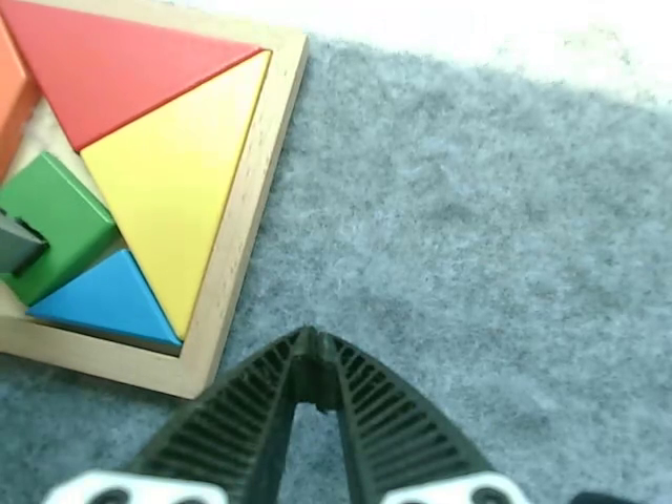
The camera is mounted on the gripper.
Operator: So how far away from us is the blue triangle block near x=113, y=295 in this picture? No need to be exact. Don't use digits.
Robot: Thirteen centimetres.
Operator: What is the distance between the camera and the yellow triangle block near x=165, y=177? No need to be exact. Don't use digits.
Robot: Fourteen centimetres.
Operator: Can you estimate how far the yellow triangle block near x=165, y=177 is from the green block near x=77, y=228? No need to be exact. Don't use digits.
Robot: Three centimetres.
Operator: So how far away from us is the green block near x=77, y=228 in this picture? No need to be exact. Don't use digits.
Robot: Fourteen centimetres.
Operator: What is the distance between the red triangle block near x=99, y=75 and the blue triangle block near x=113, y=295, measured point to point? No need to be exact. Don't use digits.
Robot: Seven centimetres.
